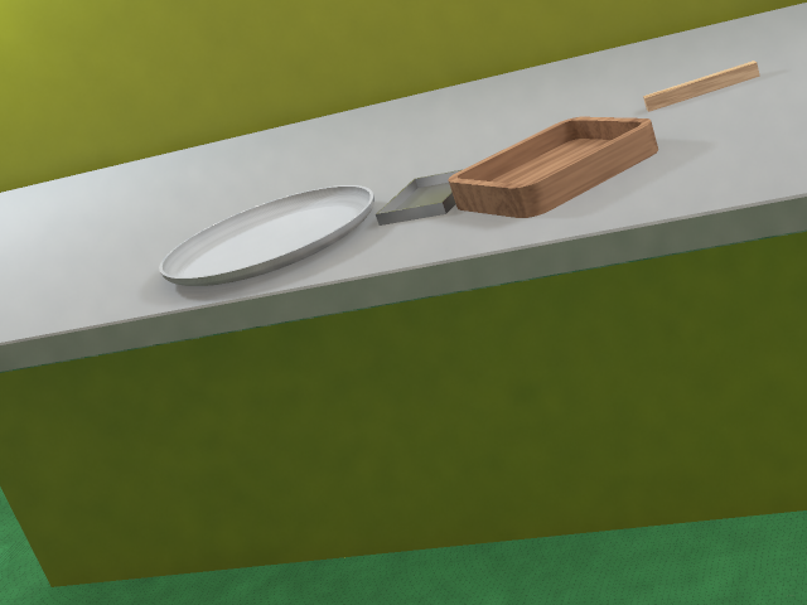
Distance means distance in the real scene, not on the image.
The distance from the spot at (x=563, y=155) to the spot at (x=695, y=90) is 0.177 meters.
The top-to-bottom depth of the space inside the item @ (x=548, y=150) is 0.019 meters.
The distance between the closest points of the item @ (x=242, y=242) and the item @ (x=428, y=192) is 0.008 meters.
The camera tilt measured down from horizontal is 19 deg.
